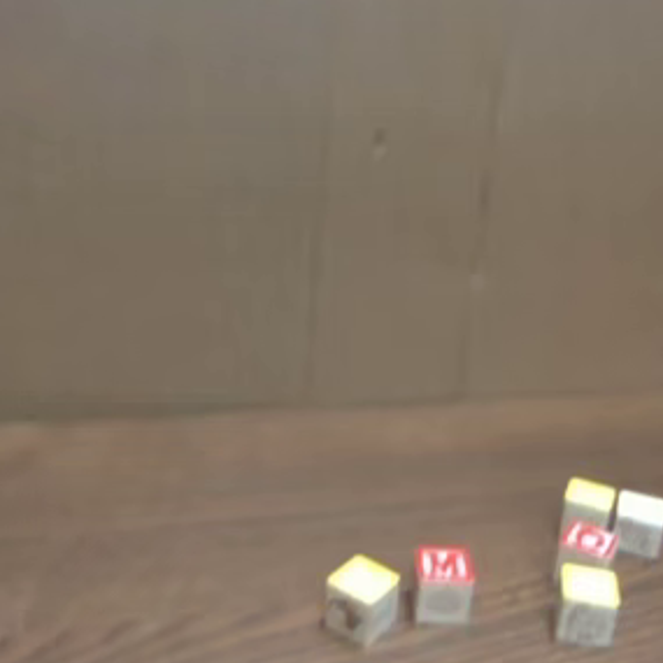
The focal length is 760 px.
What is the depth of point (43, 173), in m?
0.564
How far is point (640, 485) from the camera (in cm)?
58.9
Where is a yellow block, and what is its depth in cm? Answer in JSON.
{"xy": [589, 582], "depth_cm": 42.5}
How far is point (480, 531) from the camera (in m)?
0.516
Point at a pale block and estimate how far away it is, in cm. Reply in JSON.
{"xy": [361, 610], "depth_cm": 40.1}
